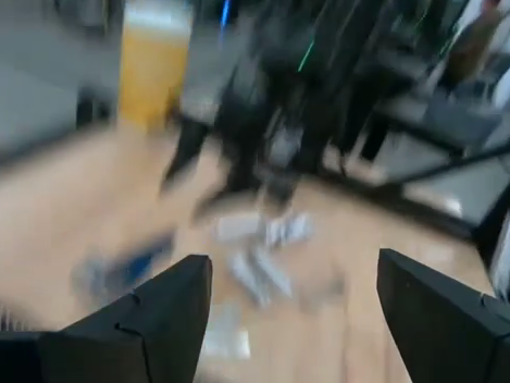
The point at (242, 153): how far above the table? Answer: 5.5 in
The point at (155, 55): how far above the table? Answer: 5.6 in
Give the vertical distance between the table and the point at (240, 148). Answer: 5.6 in
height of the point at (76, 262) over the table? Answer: 0.0 in
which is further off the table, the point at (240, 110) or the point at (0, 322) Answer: The point at (240, 110)
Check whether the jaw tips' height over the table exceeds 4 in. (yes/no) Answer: Yes
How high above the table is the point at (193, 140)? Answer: 5.2 in
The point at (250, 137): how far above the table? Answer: 6.2 in
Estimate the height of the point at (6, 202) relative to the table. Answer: 0.0 in
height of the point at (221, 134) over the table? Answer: 5.8 in
